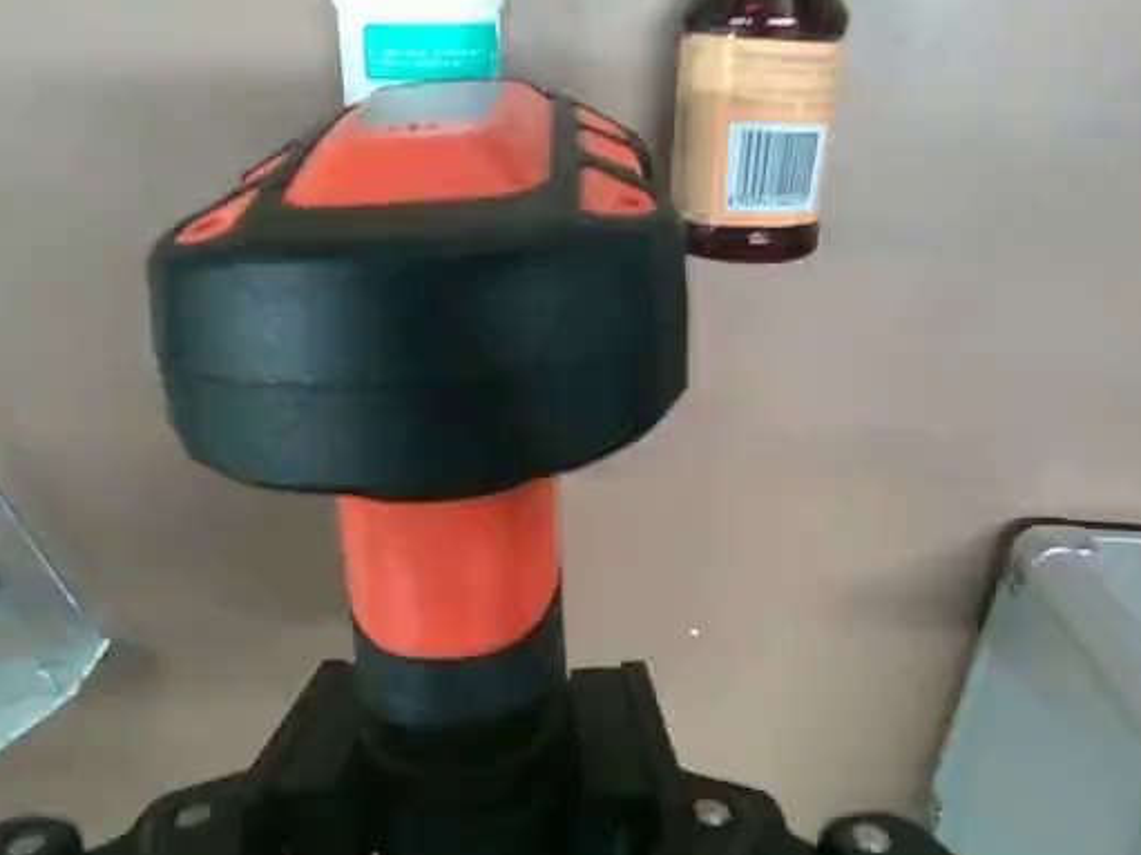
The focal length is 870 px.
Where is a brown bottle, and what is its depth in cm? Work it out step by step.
Position in the image: (762, 112)
Endpoints: (674, 61), (838, 83)
Size in the image = sqrt((838 - 674)**2 + (83 - 61)**2) = 165 px
Real size ~ 4.3 cm
Distance from the camera = focal length * real size / size in the image = 870 * 4.3 / 165 = 22.7 cm
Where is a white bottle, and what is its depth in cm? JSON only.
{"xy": [416, 5], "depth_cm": 21.6}
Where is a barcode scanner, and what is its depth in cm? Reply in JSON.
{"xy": [420, 324], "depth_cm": 7.5}
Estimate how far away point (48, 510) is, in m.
0.347
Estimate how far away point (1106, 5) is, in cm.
24.2
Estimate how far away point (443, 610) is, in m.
0.100
